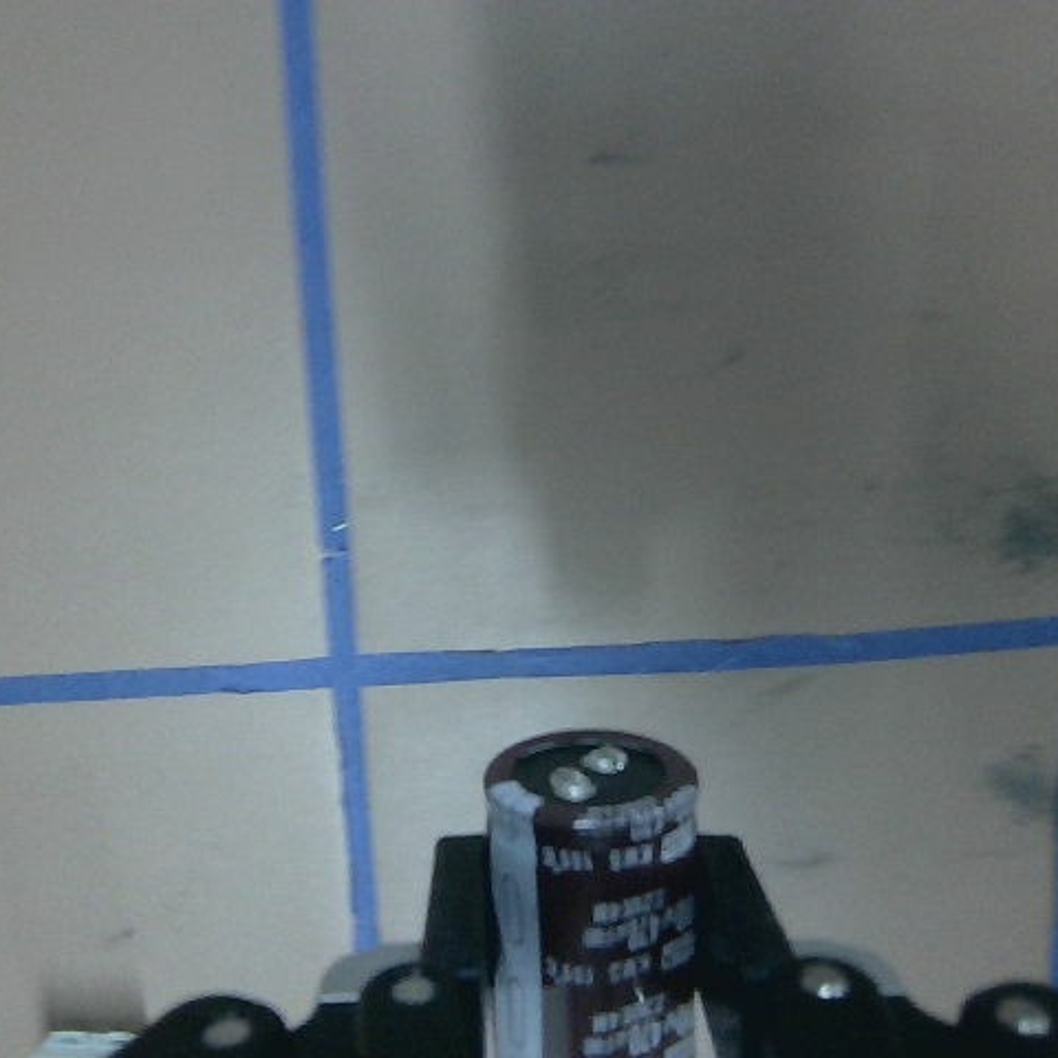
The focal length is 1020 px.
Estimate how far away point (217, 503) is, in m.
0.32
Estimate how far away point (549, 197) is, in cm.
30.0
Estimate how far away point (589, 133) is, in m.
0.30
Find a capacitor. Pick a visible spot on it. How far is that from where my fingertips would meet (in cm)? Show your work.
Where the fingertips would meet: pixel (585, 898), depth: about 16.0 cm
Capacitor: pixel (591, 810), depth: about 13.5 cm
Forward = object depth - fingertip depth = 13.5 - 16.0 = -2.5 cm
Right of the fingertips: about -0.1 cm
Down from the fingertips: about -2.1 cm
Distance = sqrt(forward^2 + right^2 + down^2) = sqrt((-2.5)^2 + (-0.1)^2 + (-2.1)^2) = 3.3 cm
